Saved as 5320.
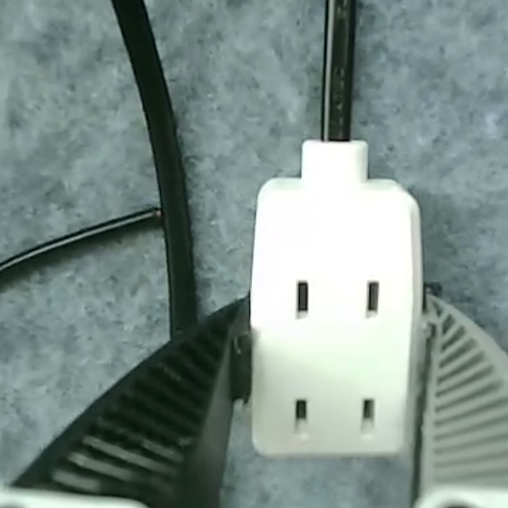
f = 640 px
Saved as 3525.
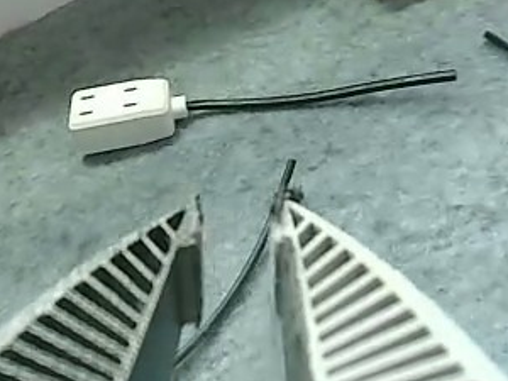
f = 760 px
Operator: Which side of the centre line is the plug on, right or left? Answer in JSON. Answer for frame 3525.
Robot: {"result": "left"}
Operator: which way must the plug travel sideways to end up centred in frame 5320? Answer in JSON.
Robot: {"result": "left"}
